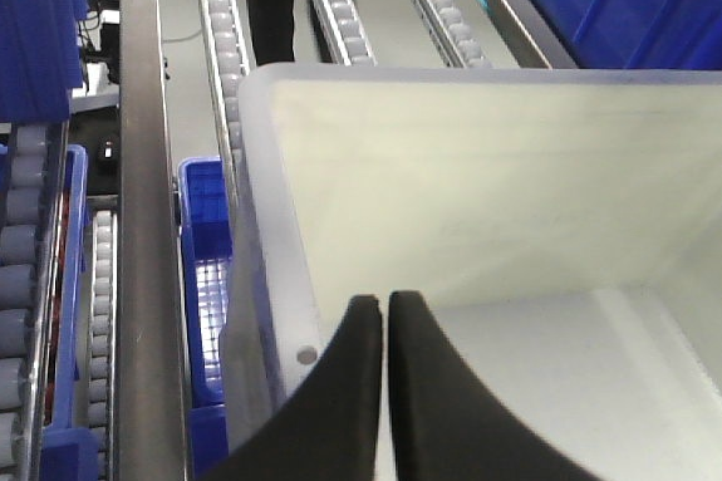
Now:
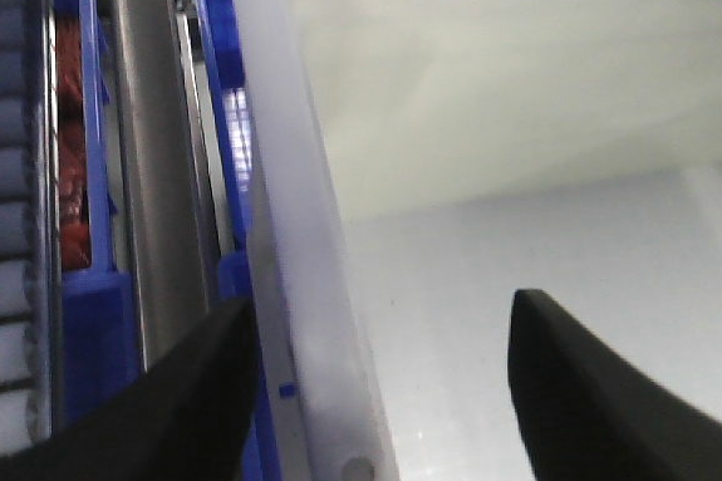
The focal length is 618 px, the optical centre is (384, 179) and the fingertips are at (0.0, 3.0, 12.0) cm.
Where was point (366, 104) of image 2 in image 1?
[323, 199]
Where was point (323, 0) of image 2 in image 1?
[293, 109]
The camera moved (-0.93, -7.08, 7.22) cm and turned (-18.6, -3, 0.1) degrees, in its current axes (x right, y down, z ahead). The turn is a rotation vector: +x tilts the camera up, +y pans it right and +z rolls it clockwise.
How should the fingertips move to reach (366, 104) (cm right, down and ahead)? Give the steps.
Match in image 1: (323, 199)
Lens distortion: small
Without the rotation = (323, 199) rotated by (18.6, 3, -0.1) degrees = (354, -7)
Parallax in y = -7 − 104 = -111 px
Pixels from centre = -7 − 179 = -186 px
Depth = (focal length × move down − pixels from centre × move ahead) / parallax = (618 × (-7.08) − (-186) × 7.22) / (-111) = (-4375.44 − (-1342.92)) / (-111) = -3032.52 / (-111) = 27.3 cm
Right of the camera = (x − centre x) × depth / focal length = (366 − 384) × 27.3 / 618 = -0.8 cm
Down from the camera = (y − centre y) × depth / focal length = (104 − 179) × 27.3 / 618 = -3.3 cm
Offset = (right, down, depth) − fingertips = (-0.8, -3.3, 27.3) − (0.0, 3.0, 12.0) = (-0.8, -6.3, 15.3) cm
Would the fingertips close on that exact spot? no
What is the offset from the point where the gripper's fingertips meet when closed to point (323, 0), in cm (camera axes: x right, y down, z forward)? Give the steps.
Match in image 1: (293, 109)
Lens distortion: small
Without the rotation = (293, 109) rotated by (18.6, 3, -0.1) degrees = (319, -109)
Parallax in y = -109 − 0 = -109 px
Pixels from centre = -109 − 179 = -288 px
Depth = (focal length × move down − pixels from centre × move ahead) / parallax = (618 × (-7.08) − (-288) × 7.22) / (-109) = (-4375.44 − (-2079.36)) / (-109) = -2296.08 / (-109) = 21.1 cm
Right of the camera = (x − centre x) × depth / focal length = (323 − 384) × 21.1 / 618 = -2.1 cm
Down from the camera = (y − centre y) × depth / focal length = (0 − 179) × 21.1 / 618 = -6.1 cm
Offset = (right, down, depth) − fingertips = (-2.1, -6.1, 21.1) − (0.0, 3.0, 12.0) = (-2.1, -9.1, 9.1) cm
Would the fingertips close on that exact spot? no
